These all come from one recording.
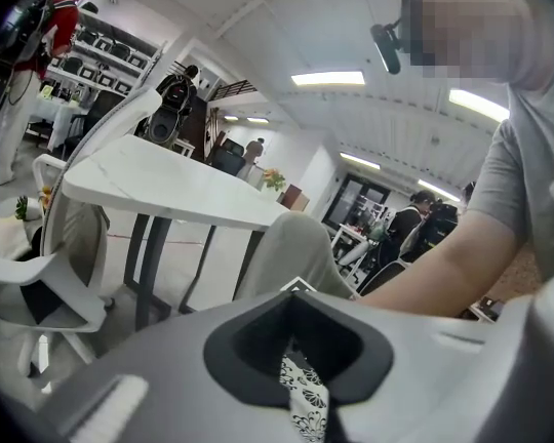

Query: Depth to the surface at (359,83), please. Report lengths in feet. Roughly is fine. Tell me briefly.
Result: About 4 feet from the camera.
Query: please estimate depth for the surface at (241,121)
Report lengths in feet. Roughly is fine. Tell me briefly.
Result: The depth is 19 feet.
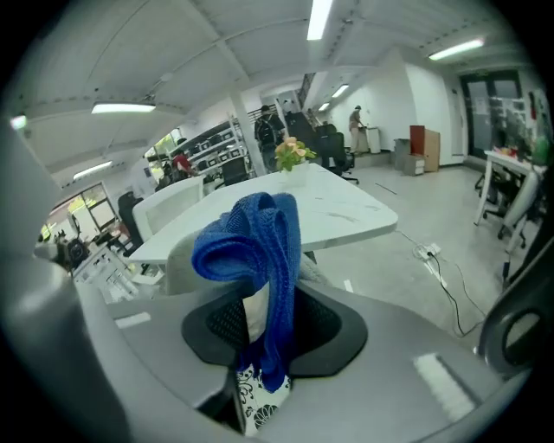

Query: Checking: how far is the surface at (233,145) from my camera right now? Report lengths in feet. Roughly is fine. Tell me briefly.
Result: It's about 9 feet away.
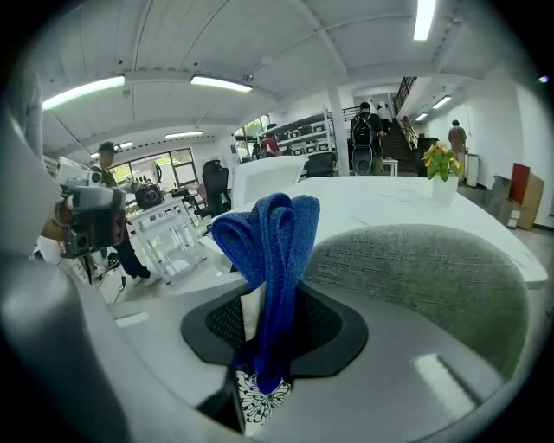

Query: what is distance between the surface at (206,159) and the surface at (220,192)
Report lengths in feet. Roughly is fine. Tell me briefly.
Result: They're about 16 feet apart.
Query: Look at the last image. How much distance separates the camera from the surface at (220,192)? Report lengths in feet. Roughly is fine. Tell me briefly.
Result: Depth: 6 feet.
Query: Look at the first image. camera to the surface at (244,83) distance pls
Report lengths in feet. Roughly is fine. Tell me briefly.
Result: It's 15 feet away.
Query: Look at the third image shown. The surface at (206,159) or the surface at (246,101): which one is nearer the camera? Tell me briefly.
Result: The closer one is the surface at (246,101).
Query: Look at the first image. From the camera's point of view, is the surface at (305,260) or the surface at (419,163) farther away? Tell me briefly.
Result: That would be the surface at (419,163).
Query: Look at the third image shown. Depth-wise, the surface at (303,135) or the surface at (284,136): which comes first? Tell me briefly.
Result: The surface at (303,135).
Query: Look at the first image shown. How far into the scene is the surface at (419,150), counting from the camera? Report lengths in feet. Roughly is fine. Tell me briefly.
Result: That's 7 feet.
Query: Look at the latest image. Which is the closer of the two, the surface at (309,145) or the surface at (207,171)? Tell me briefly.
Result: Going with the surface at (207,171).
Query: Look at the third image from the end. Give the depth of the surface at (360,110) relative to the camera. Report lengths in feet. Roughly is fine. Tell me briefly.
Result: I'd estimate 8 feet.
